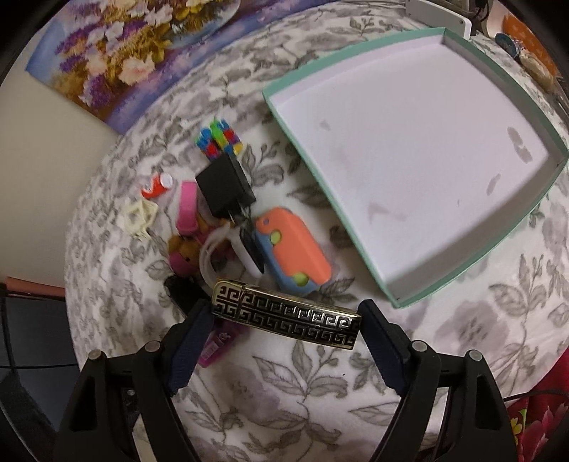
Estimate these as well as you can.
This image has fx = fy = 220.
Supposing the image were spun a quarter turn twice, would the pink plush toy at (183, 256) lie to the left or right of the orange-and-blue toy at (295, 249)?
Right

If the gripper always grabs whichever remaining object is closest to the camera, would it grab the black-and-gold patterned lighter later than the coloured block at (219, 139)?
No

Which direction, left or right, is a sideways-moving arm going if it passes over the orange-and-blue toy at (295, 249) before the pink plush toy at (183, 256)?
Left

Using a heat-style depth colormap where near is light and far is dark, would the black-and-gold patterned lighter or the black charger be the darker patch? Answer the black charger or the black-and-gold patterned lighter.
The black charger

